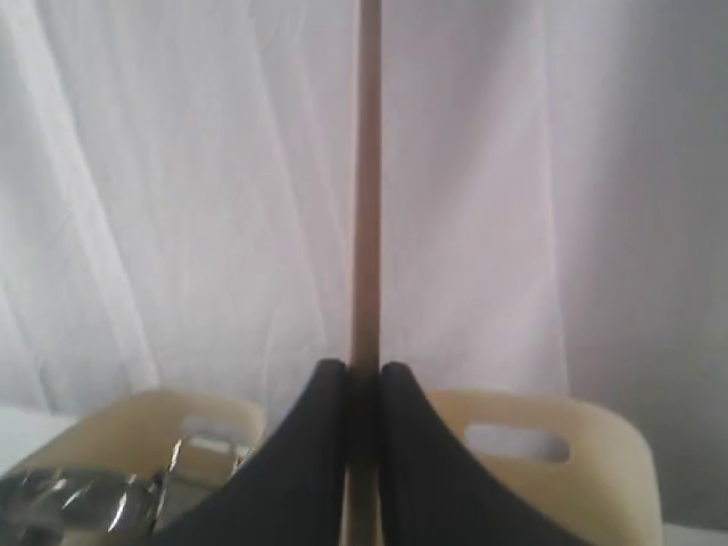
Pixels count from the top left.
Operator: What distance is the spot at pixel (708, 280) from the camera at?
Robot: 46.0 centimeters.
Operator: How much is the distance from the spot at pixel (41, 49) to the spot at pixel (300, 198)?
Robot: 33.8 centimeters.
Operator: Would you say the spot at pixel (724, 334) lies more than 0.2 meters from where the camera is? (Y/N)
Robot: Y.
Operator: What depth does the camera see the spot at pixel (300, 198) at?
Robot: 59.0 centimeters.
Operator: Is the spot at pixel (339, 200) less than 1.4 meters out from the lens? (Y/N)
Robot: Y.
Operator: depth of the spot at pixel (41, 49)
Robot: 62.8 centimeters.
